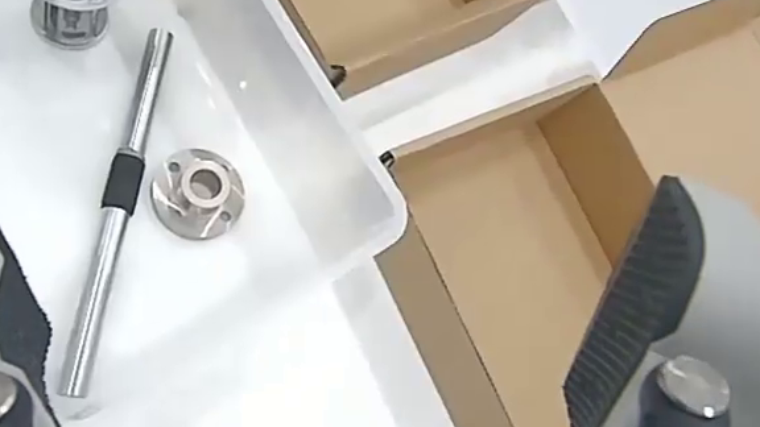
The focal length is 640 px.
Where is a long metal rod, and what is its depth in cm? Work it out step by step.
Pixel: (126, 175)
Opposite edges: (65, 411), (163, 30)
Apparent size = sqrt((163 - 65)^2 + (411 - 30)^2) = 393 px
Physical size: about 21.8 cm
Depth = focal length * physical size / apparent size = 640 * 21.8 / 393 = 35.5 cm
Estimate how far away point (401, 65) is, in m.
0.435
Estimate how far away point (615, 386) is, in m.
0.088
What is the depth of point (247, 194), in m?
0.392
